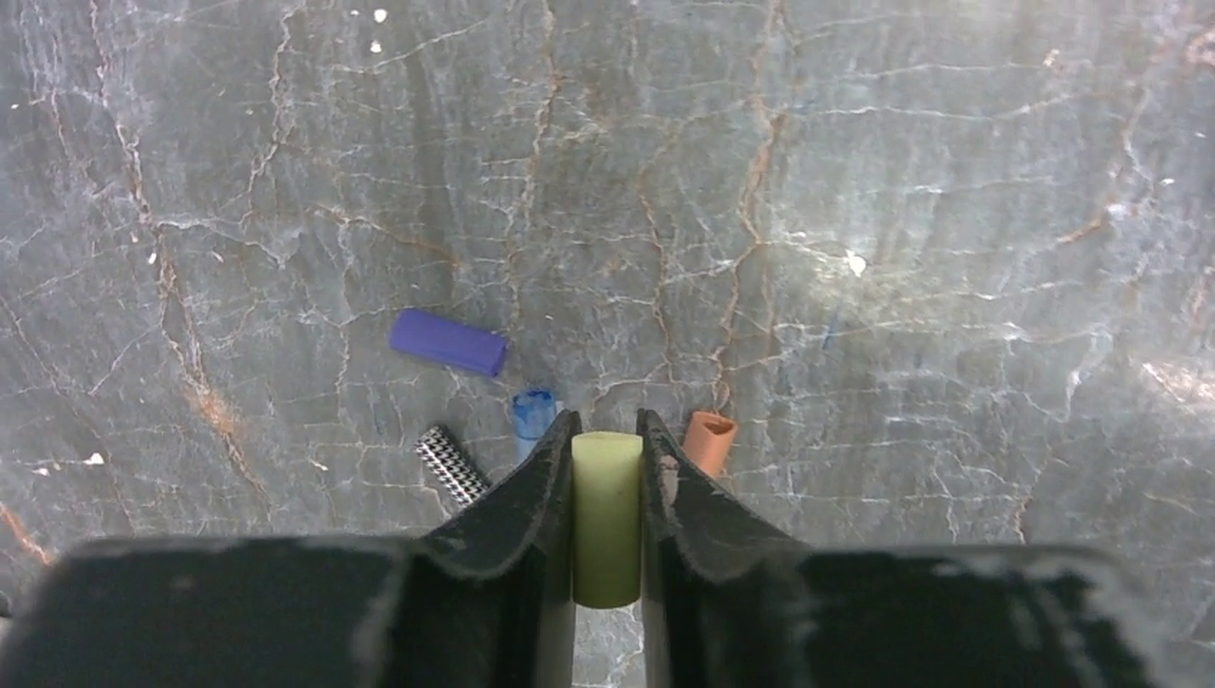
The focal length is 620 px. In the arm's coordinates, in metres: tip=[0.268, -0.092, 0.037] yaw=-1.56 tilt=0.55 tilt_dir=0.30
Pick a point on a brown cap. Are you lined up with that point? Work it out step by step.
Brown cap: pixel (711, 429)
Going straight down, the gripper lands at: (627, 377)
Error right in the image ≈ 0.025 m
Error up in the image ≈ -0.014 m
Image right, in the arm's axes = (cos(yaw), sin(yaw)) = (cos(-1.56), sin(-1.56)) = (0.011, -1.000)
Image up, in the arm's axes = (-sin(yaw), cos(yaw)) = (1.000, 0.011)
Move = error right * image right + error up * image up = 0.025 * (0.011, -1.000) + (-0.014) * (1.000, 0.011) = (-0.014, -0.025) m
Goal = tip + move = (0.268, -0.092) + (-0.014, -0.025) = (0.254, -0.117) m
Distance to move = sqrt((-0.014)^2 + (-0.025)^2) = 0.029 m
Lined up (within 0.02 m)? 0.029 >= 0.02, so no
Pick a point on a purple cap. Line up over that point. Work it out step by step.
Purple cap: pixel (431, 337)
Going straight down, the gripper lands at: (627, 377)
Error right in the image ≈ -0.052 m
Error up in the image ≈ 0.013 m
Image right, in the arm's axes = (cos(yaw), sin(yaw)) = (cos(-1.56), sin(-1.56)) = (0.011, -1.000)
Image up, in the arm's axes = (-sin(yaw), cos(yaw)) = (1.000, 0.011)
Move = error right * image right + error up * image up = -0.052 * (0.011, -1.000) + 0.013 * (1.000, 0.011) = (0.012, 0.052) m
Goal = tip + move = (0.268, -0.092) + (0.012, 0.052) = (0.280, -0.040) m
Distance to move = sqrt(0.012^2 + 0.052^2) = 0.053 m
Lined up already (within 0.02 m)? 0.053 >= 0.02, so no
